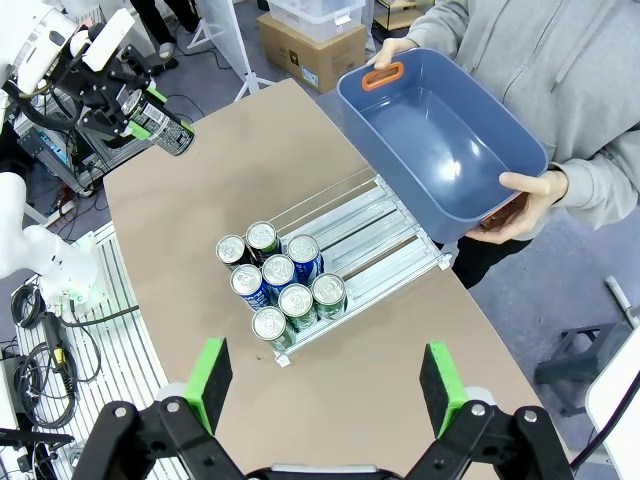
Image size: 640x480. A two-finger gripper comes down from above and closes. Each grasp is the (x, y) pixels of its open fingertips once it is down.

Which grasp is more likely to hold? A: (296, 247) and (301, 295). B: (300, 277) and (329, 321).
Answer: B

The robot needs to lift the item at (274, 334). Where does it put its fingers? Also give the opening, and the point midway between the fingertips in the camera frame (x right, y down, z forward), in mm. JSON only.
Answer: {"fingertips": [[264, 298], [302, 336]], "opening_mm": 88, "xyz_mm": [-57, 106, 559]}

